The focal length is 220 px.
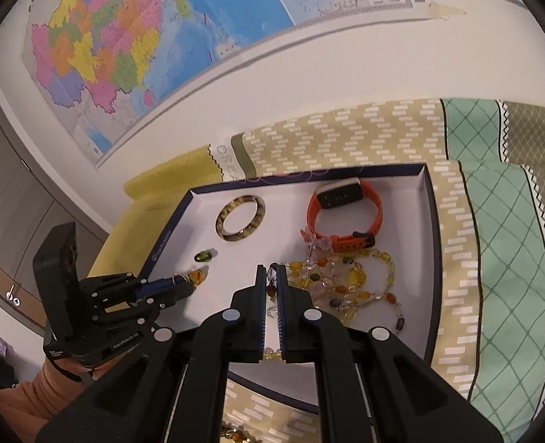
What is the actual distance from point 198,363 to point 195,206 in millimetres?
277

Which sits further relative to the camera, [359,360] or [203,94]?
[203,94]

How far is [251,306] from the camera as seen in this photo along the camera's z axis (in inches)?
3.45

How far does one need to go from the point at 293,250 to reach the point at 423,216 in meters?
0.117

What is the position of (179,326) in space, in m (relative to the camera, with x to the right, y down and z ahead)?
(-0.096, 0.110, 0.196)

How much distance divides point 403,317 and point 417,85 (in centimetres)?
23.4

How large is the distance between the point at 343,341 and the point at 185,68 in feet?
1.138

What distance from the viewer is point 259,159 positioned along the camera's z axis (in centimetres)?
31.4

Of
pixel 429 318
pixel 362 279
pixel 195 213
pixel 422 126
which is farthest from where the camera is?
pixel 195 213

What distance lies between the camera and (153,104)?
310 mm

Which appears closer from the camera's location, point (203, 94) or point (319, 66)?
point (319, 66)

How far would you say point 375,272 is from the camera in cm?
14.6

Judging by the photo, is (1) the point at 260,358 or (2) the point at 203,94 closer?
(1) the point at 260,358

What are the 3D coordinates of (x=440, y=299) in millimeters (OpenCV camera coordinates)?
(93, 44, 90)

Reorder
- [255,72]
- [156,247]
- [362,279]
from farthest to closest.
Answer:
[156,247]
[255,72]
[362,279]

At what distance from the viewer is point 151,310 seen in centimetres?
16.5

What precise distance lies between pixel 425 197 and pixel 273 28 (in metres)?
0.232

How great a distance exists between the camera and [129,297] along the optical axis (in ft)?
0.645

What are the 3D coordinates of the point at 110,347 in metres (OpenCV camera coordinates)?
(-0.124, 0.098, 0.113)

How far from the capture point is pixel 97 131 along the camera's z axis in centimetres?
41.7

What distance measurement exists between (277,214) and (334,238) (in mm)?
81

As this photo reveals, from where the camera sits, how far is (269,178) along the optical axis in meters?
0.232

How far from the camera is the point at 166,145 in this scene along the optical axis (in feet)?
1.289
